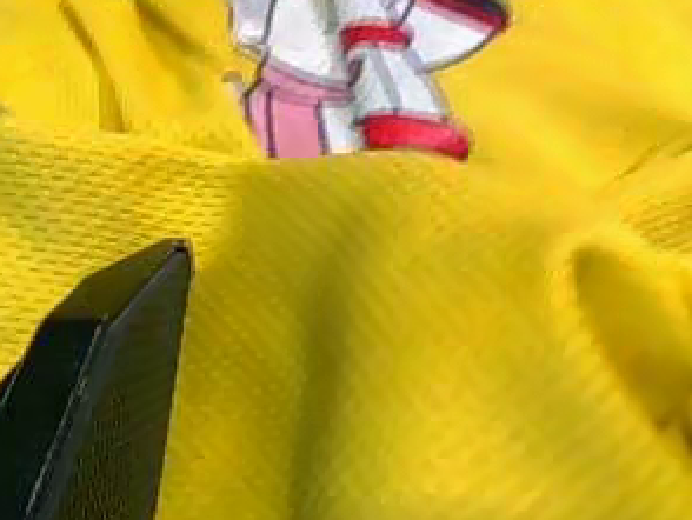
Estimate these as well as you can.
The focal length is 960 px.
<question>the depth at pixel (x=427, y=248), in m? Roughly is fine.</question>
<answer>Maybe 0.10 m.</answer>
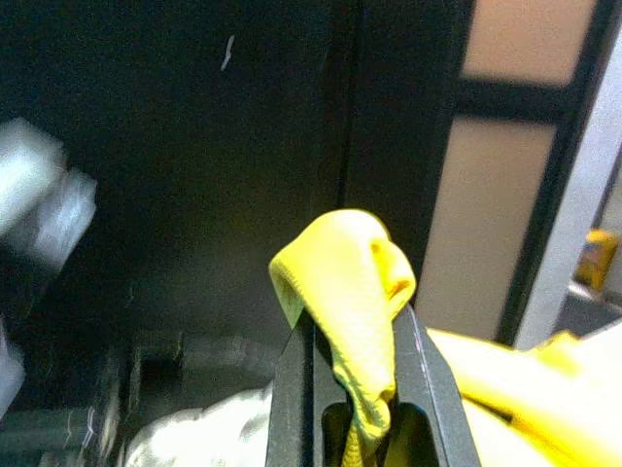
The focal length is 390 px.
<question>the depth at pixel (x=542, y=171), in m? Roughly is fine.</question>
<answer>Maybe 0.90 m.</answer>
